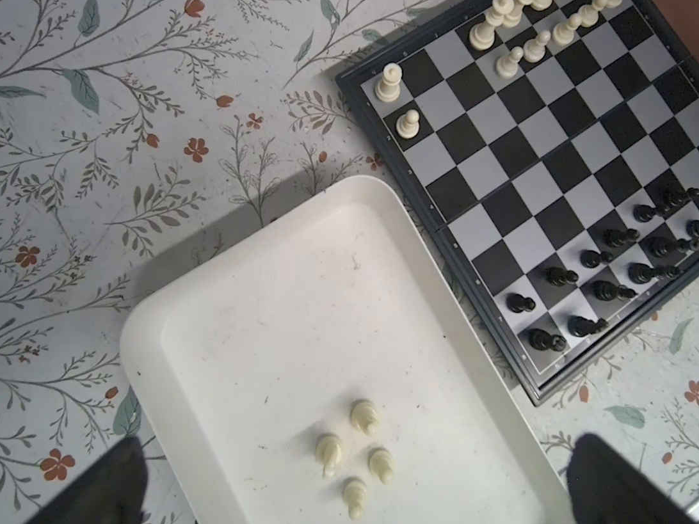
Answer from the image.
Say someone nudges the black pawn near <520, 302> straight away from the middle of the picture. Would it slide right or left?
Right.
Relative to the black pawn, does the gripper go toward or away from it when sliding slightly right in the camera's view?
Toward.
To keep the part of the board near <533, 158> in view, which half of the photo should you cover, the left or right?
Left.
